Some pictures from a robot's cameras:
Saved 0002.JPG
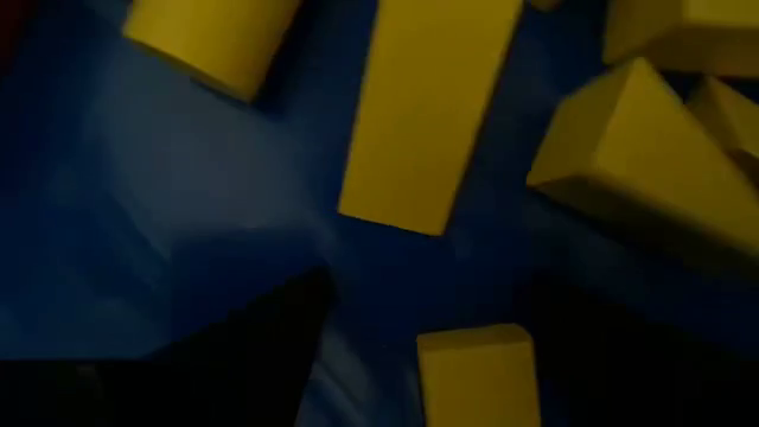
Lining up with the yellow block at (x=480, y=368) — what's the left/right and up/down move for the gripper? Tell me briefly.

About 0.5 in right and 0.4 in down.

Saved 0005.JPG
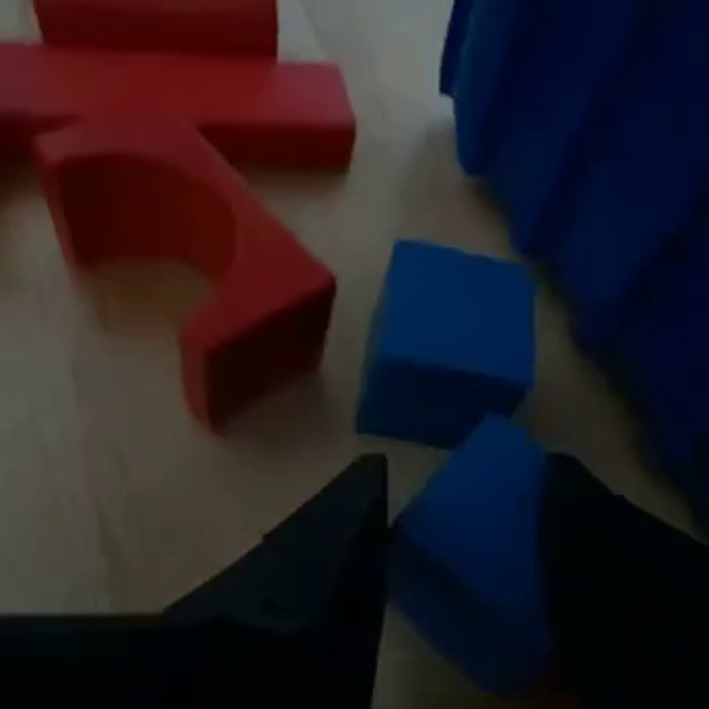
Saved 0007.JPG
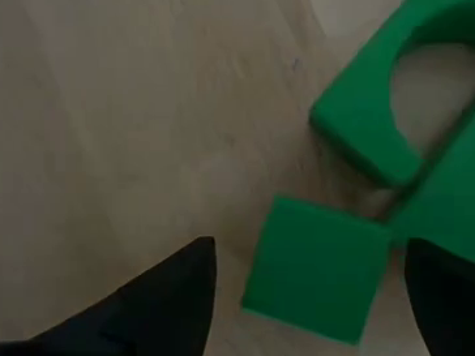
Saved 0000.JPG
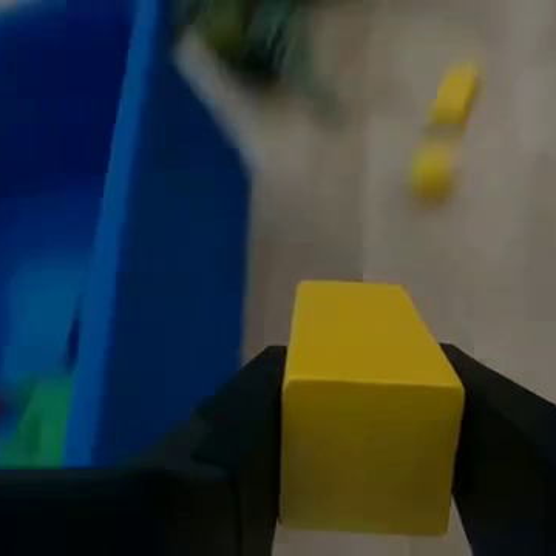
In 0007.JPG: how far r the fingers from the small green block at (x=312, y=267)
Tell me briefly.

0.3 in, roughly.

